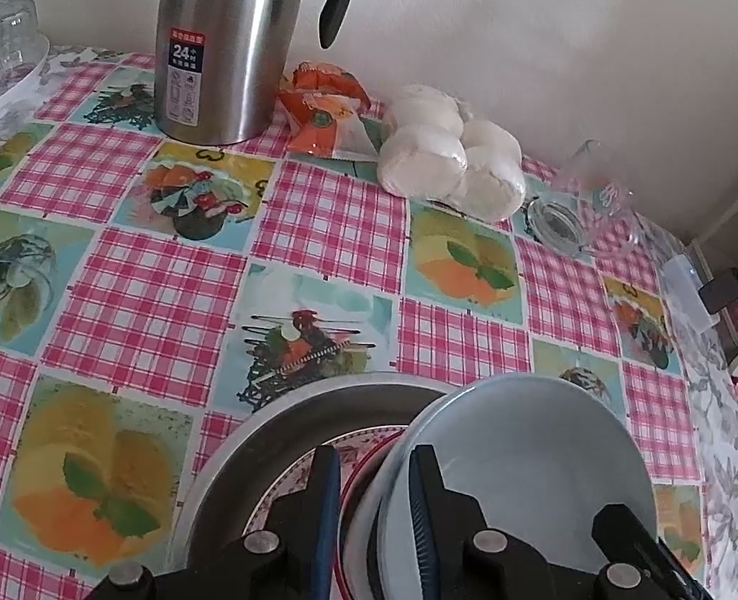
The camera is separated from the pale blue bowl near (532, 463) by 0.142 m.
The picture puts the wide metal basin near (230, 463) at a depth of 0.188 m.
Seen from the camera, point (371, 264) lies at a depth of 0.360 m.
